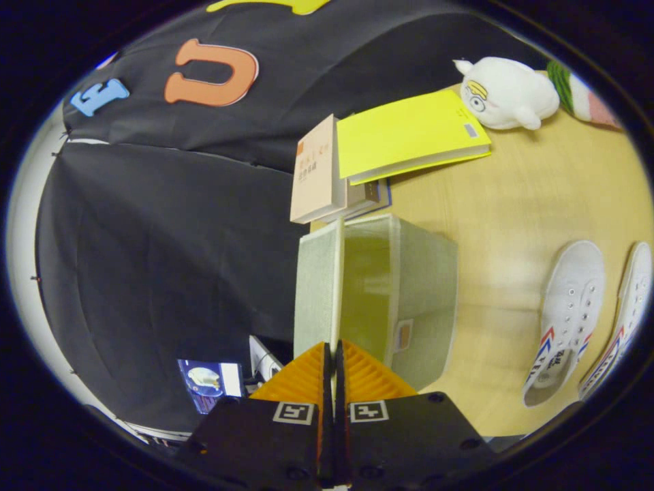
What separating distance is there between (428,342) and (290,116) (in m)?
0.711

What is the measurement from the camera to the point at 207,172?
2.492ft

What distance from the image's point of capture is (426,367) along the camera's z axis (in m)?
0.220

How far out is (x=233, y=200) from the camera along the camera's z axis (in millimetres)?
846

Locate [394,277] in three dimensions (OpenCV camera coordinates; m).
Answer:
(0.064, 0.035, 0.200)

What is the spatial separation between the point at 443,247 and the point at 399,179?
222 millimetres

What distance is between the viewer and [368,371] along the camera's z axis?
0.323ft

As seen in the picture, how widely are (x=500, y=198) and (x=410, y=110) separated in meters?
0.245

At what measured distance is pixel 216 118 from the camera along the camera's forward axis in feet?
1.738

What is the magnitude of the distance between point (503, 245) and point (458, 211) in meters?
0.101

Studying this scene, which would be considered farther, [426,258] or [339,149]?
[339,149]

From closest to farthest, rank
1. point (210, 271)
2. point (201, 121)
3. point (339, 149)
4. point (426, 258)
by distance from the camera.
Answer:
point (426, 258) → point (339, 149) → point (201, 121) → point (210, 271)

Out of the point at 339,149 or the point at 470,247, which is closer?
the point at 470,247

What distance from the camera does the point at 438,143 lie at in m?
0.279

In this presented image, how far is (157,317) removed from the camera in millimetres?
698

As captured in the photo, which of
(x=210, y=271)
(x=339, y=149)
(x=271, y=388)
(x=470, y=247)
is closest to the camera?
(x=271, y=388)

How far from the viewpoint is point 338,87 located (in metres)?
0.406

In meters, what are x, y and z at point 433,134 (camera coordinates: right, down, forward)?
(0.173, -0.211, 0.285)

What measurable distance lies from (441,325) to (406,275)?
121 mm

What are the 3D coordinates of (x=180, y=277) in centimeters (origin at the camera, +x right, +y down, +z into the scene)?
(-62.8, 15.3, 77.9)

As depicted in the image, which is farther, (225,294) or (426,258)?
(225,294)

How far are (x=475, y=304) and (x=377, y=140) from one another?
1.154 ft

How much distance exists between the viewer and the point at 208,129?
1.893 feet
